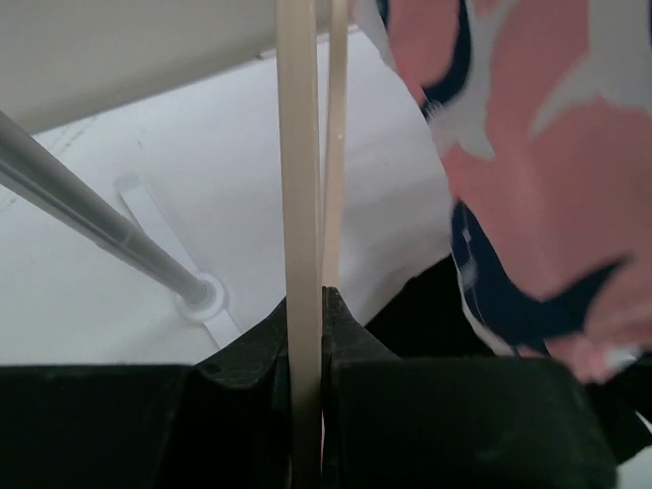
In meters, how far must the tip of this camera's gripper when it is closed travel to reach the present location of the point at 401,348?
0.323

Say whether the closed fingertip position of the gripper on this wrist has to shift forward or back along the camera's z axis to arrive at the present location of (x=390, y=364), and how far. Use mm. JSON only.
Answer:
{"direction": "back", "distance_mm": 115}

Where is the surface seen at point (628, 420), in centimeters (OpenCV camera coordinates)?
(31.6, 17.9, 41.6)

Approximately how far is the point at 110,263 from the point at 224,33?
1.132ft

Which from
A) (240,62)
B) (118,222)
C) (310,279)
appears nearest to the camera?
(310,279)

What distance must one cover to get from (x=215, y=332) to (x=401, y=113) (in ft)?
1.259

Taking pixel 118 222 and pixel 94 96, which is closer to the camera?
pixel 118 222

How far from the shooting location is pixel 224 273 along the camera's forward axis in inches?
19.59

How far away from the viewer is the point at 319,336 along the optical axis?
8.7 centimetres

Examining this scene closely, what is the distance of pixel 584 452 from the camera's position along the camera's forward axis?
1.16 inches

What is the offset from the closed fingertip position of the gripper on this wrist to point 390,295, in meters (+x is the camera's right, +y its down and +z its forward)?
(0.082, 0.040, 0.345)

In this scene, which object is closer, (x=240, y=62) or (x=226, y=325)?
(x=226, y=325)

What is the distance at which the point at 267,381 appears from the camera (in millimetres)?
66

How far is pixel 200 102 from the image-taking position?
1.832ft

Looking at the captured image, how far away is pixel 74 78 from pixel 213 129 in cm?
18.5

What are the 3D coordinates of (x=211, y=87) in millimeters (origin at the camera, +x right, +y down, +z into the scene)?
(-168, -233, 565)

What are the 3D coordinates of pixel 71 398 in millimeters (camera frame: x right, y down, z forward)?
(-21, 12, 32)

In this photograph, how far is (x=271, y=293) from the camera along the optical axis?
1.615 ft

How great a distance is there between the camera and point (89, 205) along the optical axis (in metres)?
0.210

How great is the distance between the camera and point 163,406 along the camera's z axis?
0.032 m

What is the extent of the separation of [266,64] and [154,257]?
39.3 cm

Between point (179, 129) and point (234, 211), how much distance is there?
0.476ft

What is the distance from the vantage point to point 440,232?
1.692 feet

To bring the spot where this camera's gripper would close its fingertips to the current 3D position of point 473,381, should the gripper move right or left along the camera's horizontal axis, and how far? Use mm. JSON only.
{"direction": "right", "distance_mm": 18}

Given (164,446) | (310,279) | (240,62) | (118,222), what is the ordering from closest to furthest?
(164,446), (310,279), (118,222), (240,62)

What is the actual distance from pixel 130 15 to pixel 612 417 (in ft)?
2.313

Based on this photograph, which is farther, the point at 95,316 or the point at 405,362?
the point at 95,316
